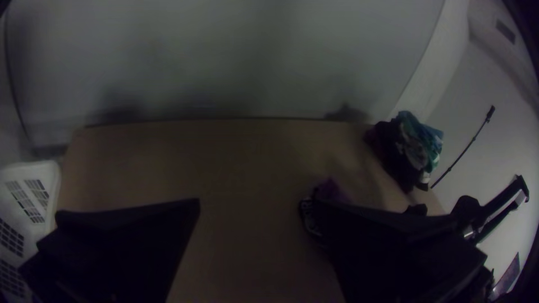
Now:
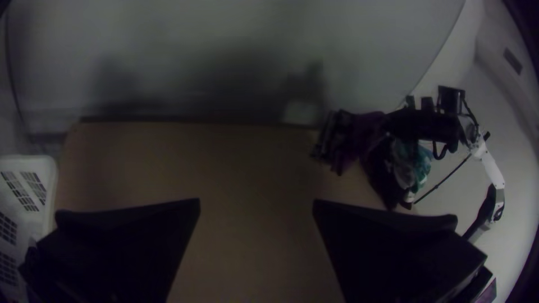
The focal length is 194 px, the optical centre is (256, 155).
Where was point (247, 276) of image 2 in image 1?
[262, 269]
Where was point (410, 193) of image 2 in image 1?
[425, 173]
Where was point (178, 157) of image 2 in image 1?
[183, 153]
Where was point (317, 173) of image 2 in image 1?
[328, 160]
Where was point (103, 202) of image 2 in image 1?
[107, 201]
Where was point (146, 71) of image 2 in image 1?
[146, 74]
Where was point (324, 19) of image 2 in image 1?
[315, 8]
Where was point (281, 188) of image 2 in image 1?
[292, 176]
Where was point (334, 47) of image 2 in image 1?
[329, 34]
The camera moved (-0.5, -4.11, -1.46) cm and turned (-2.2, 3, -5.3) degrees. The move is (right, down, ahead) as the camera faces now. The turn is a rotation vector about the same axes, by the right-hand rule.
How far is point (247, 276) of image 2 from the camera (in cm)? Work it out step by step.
Match in image 1: (262, 269)
Lens distortion: too large to triangulate
Depth by eye ≈ 29.8 cm
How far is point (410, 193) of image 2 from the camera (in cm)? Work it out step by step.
Match in image 1: (425, 173)
Lens distortion: too large to triangulate
Depth by eye ≈ 52.9 cm
